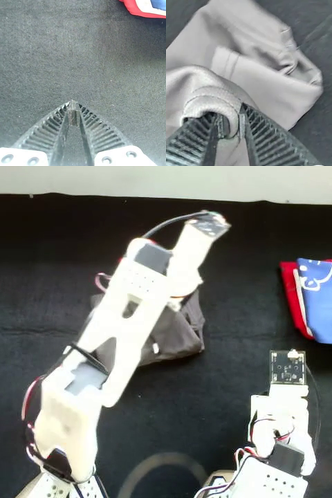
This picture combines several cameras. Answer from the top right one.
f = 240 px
Looking at point x=186, y=158 and point x=188, y=60, the one further back is point x=188, y=60.
In this image, the depth of point x=319, y=31 is roughly 8 in.
The range from the camera to point x=221, y=12 is 7 in.
